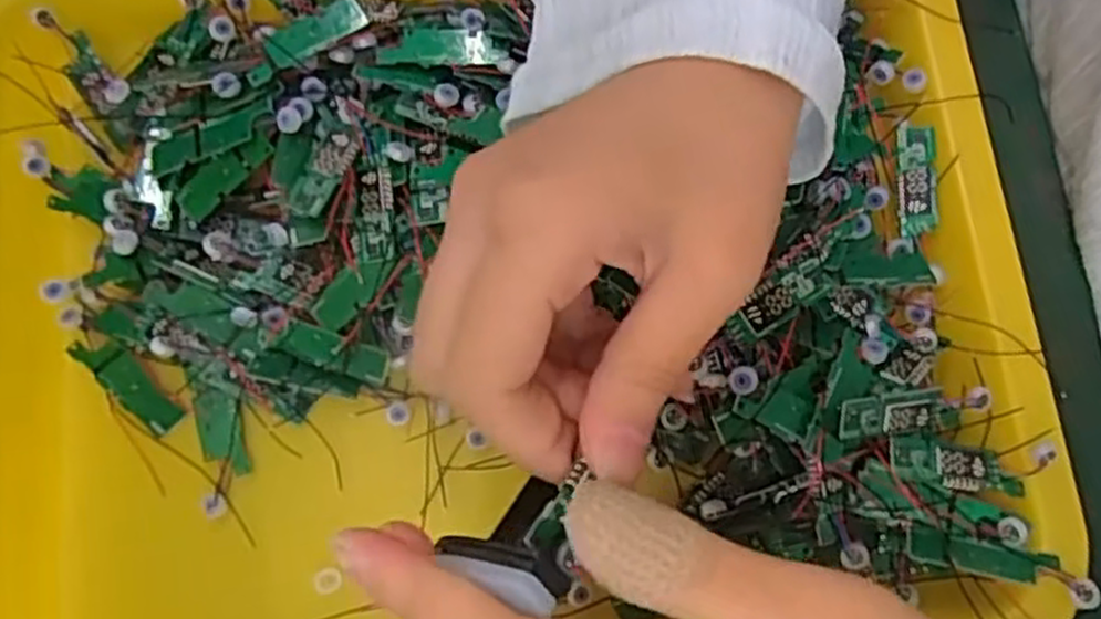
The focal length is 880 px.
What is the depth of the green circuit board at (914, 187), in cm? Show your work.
Edge pixels: (914, 123), (918, 237)
True size ≈ 3.7 cm
Apparent size = sqrt((918 - 914)^2 + (237 - 123)^2) = 114 px
Distance = focal length * true size / apparent size = 880 * 3.7 / 114 = 28.6 cm
